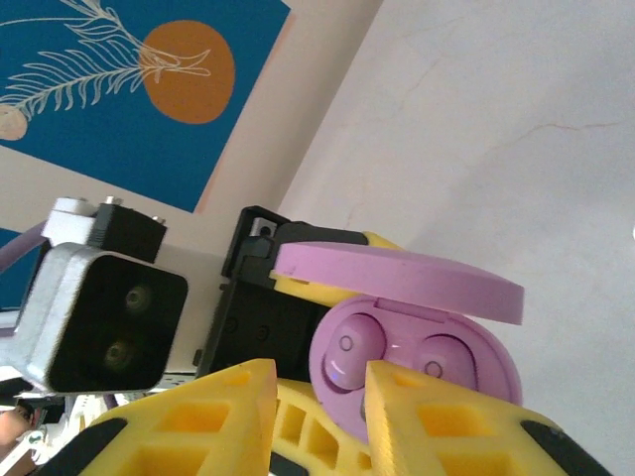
Prompt: Which one is closer to the lens, the case located at x=397, y=347 or the spot at x=74, y=190, in this image?
Response: case located at x=397, y=347

Prompt: how far away is the spot at x=471, y=118 from the camera in this shot
Report lengths in m. Just the number.
Response: 0.498

Prompt: How far is the spot at x=452, y=269 from me, looking through this camera (m)? Just the number.
Response: 0.074

Prompt: Which one is closer up, the spot at x=414, y=66 or the spot at x=136, y=364?
Response: spot at x=136, y=364

Prompt: Depth estimate for the spot at x=328, y=163, please. Report lengths in m. Just the number.
Response: 0.692

Prompt: depth of the spot at x=95, y=122
Report lengths in m. Just the number.
Response: 0.604

